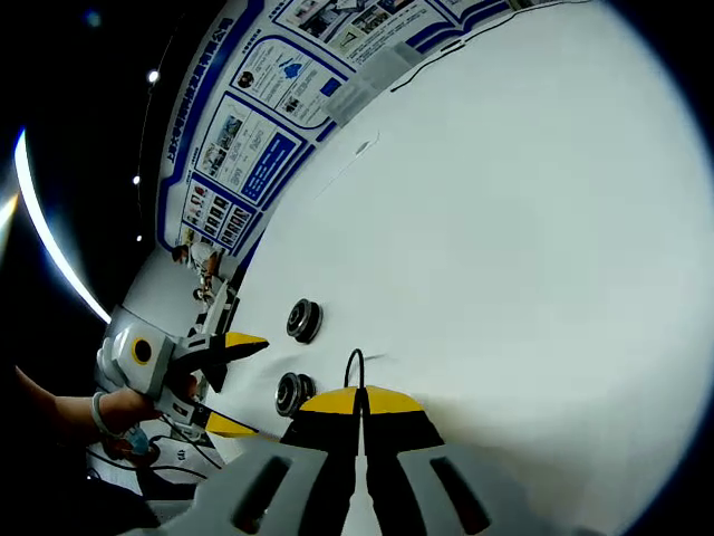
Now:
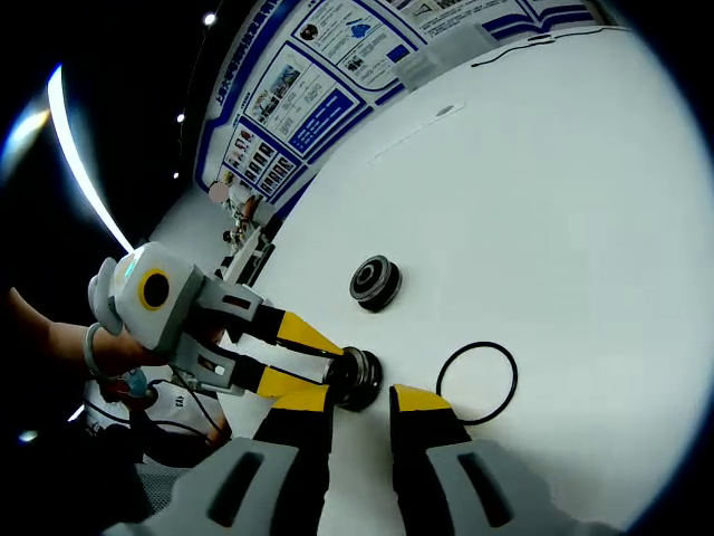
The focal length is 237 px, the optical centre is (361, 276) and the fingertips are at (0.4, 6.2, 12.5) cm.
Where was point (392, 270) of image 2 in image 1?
[312, 308]
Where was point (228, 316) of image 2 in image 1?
[194, 355]
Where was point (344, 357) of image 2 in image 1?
[284, 382]
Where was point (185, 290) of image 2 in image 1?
[163, 351]
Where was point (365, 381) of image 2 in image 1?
[298, 399]
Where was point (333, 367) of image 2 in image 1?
[279, 390]
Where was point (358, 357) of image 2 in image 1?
[294, 381]
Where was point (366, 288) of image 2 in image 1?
[295, 326]
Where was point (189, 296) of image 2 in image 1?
[166, 355]
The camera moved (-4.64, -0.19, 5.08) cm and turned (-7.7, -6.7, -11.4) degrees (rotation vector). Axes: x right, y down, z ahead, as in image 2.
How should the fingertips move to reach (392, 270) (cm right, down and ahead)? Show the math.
In image 1: (312, 308)
Lens distortion: small
Corrected for the turn = (312, 308) rotated by (7.7, 6.7, 11.4) degrees = (338, 269)
Shift in x = 338 - 392 = -54 px
Pixels from centre = 338 - 361 = -23 px
Depth = (focal length × move right - pixels from centre × move ahead) / shift = (237 × (-4.64) - (-23) × 5.08) / (-54) = (-1099.68 - (-116.84)) / (-54) = -982.84 / (-54) = 18.2 cm
Right of the camera = (x - centre x) × depth / focal length = (392 - 361) × 18.2 / 237 = 2.4 cm
Down from the camera = (y - centre y) × depth / focal length = (270 - 276) × 18.2 / 237 = -0.5 cm
Offset = (right, down, depth) - fingertips = (2.4, -0.5, 18.2) - (0.4, 6.2, 12.5) = (2.0, -6.7, 5.7) cm
Is that point where the fingertips would close? no
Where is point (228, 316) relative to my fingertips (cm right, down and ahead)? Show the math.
In image 1: (194, 355)
Lens distortion: too large to triangulate
Depth ≈ 15.2 cm
Right of the camera ≈ -9.8 cm
Down from the camera ≈ 2.9 cm
Offset = (right, down, depth) - fingertips = (-9.8, 2.9, 15.2) - (0.4, 6.2, 12.5) = (-10.2, -3.3, 2.7) cm
Is that point where the fingertips would close? no
